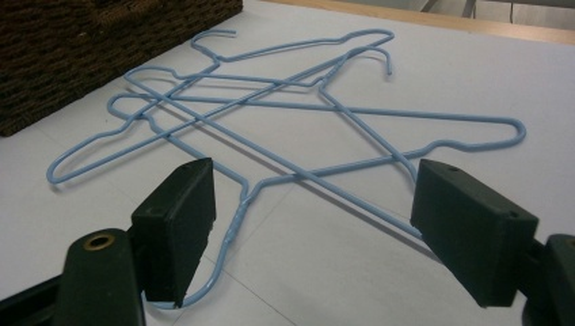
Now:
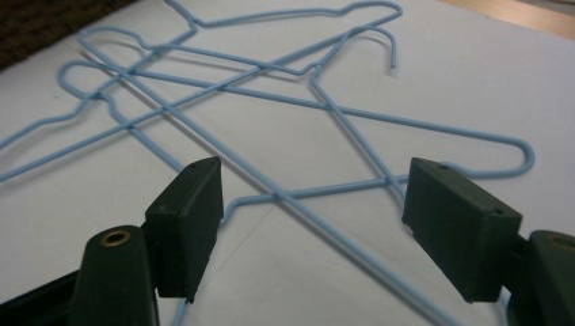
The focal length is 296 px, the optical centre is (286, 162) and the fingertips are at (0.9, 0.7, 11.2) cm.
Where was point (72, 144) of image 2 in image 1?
[120, 153]
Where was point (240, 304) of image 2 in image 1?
[270, 262]
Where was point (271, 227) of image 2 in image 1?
[294, 200]
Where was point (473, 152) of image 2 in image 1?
[470, 131]
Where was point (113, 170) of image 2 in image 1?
[154, 169]
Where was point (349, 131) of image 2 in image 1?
[356, 124]
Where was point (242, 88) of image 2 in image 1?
[260, 101]
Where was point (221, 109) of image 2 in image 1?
[244, 117]
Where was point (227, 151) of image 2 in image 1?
[250, 147]
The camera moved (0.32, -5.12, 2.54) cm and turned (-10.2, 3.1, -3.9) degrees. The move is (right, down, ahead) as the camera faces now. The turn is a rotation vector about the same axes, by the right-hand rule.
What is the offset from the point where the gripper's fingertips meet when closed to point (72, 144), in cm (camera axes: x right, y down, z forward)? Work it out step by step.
Same point in image 1: (120, 153)
Lens distortion: small
With the camera's turn undone = (120, 153) rotated by (10.2, -3.1, 3.9) degrees = (97, 86)
Parallax in y = 86 - 144 = -58 px
Pixels from centre = 86 - 162 = -76 px
Depth = (focal length * move down - pixels from centre * move ahead) / parallax = (296 * (-5.12) - (-76) * 2.54) / (-58) = (-1515.52 - (-193.04)) / (-58) = -1322.48 / (-58) = 22.8 cm
Right of the camera: about -16.7 cm
Down from the camera: about -1.4 cm
From the fingertips = (right, down, depth) - fingertips = (-16.7, -1.4, 22.8) - (0.9, 0.7, 11.2) = (-17.6, -2.1, 11.6) cm
If I closed now, would that point be between the fingertips? no
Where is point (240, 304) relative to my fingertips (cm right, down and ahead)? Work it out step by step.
Same point in image 1: (270, 262)
Lens distortion: small
With the camera's turn undone = (270, 262) rotated by (10.2, -3.1, 3.9) degrees = (250, 205)
Parallax in y = 205 - 304 = -99 px
Pixels from centre = 205 - 162 = 43 px
Depth = (focal length * move down - pixels from centre * move ahead) / parallax = (296 * (-5.12) - 43 * 2.54) / (-99) = (-1515.52 - 109.22) / (-99) = -1624.74 / (-99) = 16.4 cm
Right of the camera = (x - centre x) * depth / focal length = (240 - 286) * 16.4 / 296 = -2.5 cm
Down from the camera = (y - centre y) * depth / focal length = (304 - 162) * 16.4 / 296 = 7.9 cm
From the fingertips = (right, down, depth) - fingertips = (-2.5, 7.9, 16.4) - (0.9, 0.7, 11.2) = (-3.4, 7.2, 5.2) cm
If I closed now, would that point be between the fingertips? no
